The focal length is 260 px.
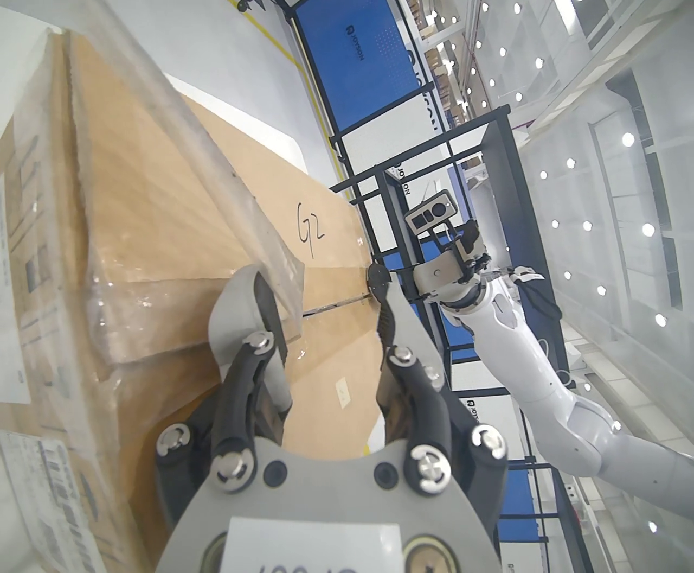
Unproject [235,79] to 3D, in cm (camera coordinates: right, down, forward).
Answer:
(-61.7, -135.5, 159.6)

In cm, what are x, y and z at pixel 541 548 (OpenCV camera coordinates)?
(272.5, 333.7, 295.1)

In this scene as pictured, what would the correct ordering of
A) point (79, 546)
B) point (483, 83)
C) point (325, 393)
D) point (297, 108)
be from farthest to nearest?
1. point (483, 83)
2. point (297, 108)
3. point (325, 393)
4. point (79, 546)

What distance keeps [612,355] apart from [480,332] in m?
5.873

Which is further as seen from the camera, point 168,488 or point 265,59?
point 265,59

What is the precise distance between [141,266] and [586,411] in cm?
61.1

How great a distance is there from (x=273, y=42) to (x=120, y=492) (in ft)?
10.558

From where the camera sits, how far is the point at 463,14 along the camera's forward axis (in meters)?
3.723

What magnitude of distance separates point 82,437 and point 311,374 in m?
0.113

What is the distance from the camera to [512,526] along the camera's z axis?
3.030 metres

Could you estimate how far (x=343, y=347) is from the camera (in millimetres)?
214

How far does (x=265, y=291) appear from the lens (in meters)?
0.109

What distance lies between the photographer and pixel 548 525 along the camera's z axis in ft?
9.164

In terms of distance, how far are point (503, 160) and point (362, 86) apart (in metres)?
2.639

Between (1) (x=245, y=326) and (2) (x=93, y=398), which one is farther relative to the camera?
(1) (x=245, y=326)

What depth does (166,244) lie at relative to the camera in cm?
9.2

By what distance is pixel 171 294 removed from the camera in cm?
9.0

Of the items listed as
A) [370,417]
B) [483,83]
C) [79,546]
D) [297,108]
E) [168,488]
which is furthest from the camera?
[483,83]

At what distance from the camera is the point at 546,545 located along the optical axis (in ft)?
9.455

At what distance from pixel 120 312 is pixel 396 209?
0.837 metres

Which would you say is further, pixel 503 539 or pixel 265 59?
pixel 503 539

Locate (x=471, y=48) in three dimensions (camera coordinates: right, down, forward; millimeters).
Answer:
(2321, -4013, 3994)

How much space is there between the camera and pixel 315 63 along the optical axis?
8.964 feet
